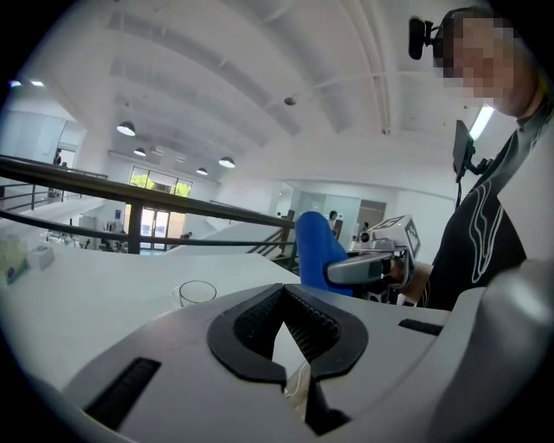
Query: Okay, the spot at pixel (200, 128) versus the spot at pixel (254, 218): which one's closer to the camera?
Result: The spot at pixel (254, 218)
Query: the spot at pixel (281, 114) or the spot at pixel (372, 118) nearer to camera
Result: The spot at pixel (372, 118)
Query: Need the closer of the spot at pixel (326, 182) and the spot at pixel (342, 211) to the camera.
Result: The spot at pixel (326, 182)
